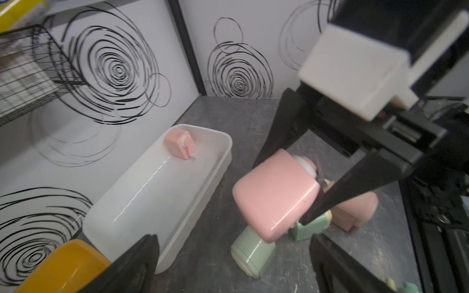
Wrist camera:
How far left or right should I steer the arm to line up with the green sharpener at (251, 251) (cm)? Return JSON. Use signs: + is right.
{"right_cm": 2.9}
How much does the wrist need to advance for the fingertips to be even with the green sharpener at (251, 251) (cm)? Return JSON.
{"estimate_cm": 9.4}
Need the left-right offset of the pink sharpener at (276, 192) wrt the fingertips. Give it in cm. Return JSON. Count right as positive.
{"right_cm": 3.5}
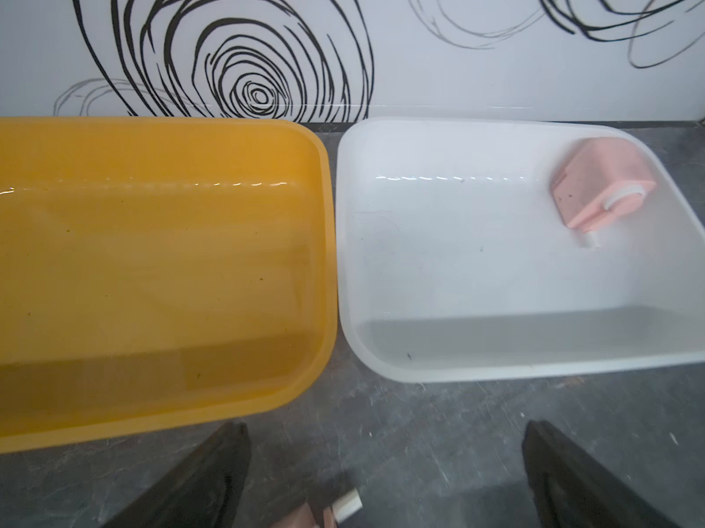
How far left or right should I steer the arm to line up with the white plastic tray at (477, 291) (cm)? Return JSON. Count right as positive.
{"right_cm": 9.8}
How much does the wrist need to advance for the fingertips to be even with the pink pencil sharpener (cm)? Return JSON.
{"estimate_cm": 24.3}
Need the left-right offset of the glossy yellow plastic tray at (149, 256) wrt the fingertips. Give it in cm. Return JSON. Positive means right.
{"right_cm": -22.8}
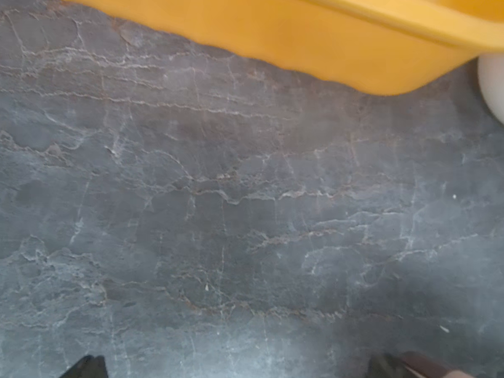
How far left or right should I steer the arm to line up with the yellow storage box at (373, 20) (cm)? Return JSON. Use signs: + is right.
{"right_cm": 4.6}
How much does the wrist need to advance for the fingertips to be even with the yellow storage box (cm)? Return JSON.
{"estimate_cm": 4.6}
